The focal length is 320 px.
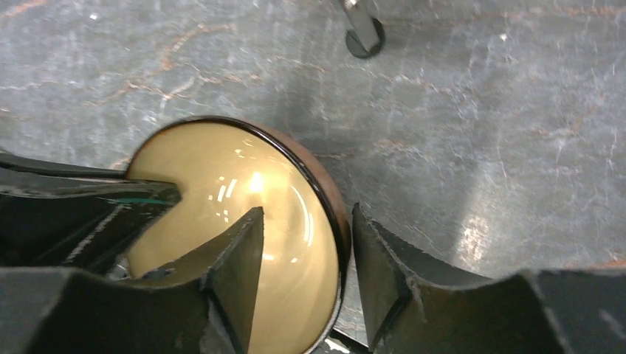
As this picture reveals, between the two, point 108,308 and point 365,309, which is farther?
point 365,309

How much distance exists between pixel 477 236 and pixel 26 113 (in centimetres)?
43.5

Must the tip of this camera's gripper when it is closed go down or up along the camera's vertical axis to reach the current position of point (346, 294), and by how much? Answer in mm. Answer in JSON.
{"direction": "down", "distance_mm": 57}

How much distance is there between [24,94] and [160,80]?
19.6cm

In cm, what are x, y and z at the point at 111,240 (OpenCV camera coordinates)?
(-10.2, 3.2, 16.0)

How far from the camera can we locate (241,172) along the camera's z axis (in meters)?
0.17

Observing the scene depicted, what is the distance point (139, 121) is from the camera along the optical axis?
0.883 ft

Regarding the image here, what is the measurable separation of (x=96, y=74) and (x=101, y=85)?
1.3 centimetres

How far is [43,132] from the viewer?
32.3 cm

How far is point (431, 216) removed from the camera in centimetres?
18.0

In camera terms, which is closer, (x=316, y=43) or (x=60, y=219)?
(x=60, y=219)

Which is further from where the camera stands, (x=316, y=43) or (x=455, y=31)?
(x=316, y=43)

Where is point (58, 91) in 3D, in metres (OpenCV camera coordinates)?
(-0.250, -0.086, 0.313)

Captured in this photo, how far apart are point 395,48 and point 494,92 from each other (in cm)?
6.0

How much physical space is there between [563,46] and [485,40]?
3.5 centimetres

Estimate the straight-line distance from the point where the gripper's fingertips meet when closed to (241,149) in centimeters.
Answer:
4.9

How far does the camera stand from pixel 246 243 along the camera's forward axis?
0.345 feet

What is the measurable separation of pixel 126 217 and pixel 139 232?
0.01 m

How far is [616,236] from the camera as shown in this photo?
0.15 m

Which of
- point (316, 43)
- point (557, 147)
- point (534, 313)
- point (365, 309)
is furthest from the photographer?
point (316, 43)

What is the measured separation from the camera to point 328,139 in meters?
0.20

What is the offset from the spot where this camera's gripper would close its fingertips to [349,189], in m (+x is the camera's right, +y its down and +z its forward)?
(0.025, -0.009, 0.049)

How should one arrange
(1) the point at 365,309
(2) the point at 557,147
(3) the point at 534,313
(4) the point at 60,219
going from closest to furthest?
1. (3) the point at 534,313
2. (1) the point at 365,309
3. (4) the point at 60,219
4. (2) the point at 557,147

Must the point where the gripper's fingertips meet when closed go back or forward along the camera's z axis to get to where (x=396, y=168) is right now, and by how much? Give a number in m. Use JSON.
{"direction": "forward", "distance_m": 0.038}

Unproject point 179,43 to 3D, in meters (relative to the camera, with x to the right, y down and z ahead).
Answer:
(-0.105, -0.107, 0.252)

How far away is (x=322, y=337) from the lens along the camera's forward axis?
14.0cm

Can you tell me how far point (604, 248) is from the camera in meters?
0.15
